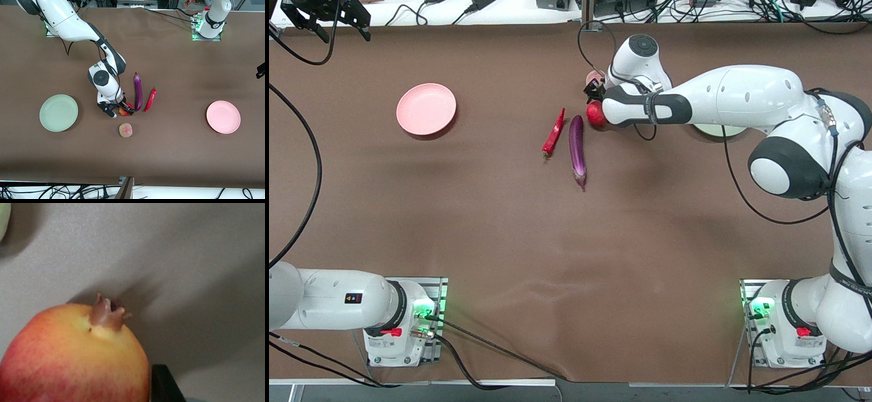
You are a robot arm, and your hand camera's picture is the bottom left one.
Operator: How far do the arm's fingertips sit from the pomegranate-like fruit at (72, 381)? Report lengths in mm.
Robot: roughly 48 millimeters
